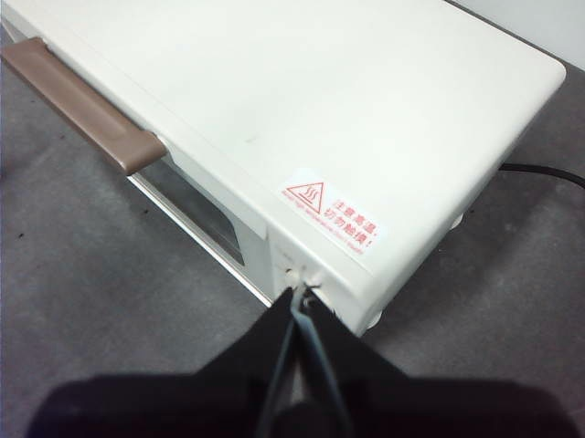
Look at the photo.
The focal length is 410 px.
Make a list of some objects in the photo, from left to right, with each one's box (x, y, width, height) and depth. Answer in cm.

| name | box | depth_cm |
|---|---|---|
| white toaster oven | [2, 0, 563, 333] | 21.1 |
| black power cord | [499, 163, 86, 26] | 45.8 |

